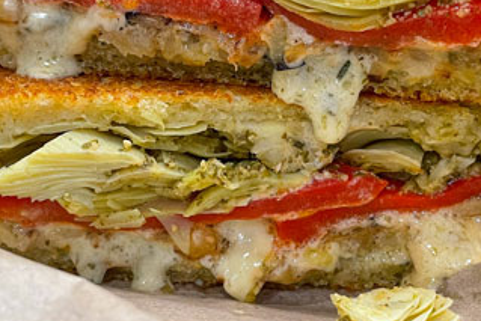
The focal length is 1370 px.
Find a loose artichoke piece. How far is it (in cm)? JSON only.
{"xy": [395, 317], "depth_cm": 25.5}
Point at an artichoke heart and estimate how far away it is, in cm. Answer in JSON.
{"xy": [133, 180], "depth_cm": 27.3}
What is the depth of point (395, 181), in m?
0.287
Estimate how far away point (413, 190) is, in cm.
28.5
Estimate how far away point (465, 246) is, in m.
0.286
